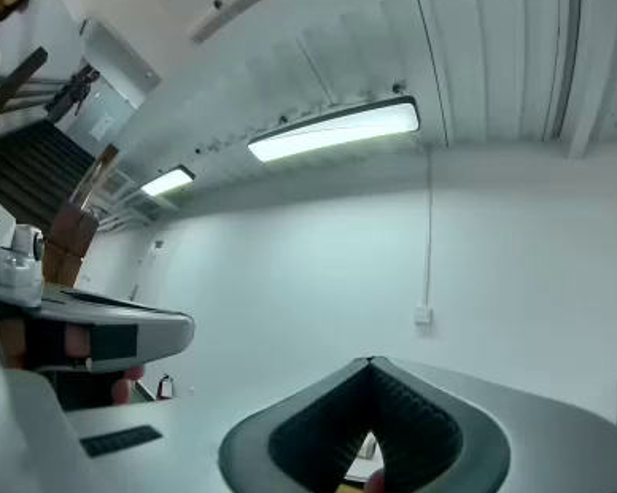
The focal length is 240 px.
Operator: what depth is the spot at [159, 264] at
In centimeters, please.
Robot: It's about 323.3 centimeters away.
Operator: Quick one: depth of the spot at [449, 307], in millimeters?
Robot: It's roughly 1077 millimeters from the lens.
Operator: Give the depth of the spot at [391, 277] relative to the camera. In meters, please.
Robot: I'd say 1.337 meters.
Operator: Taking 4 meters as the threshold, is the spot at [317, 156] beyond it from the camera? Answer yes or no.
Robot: no
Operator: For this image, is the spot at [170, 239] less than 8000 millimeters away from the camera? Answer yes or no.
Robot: yes
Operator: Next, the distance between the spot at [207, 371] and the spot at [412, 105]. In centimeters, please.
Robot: It comes to 232.6 centimeters.
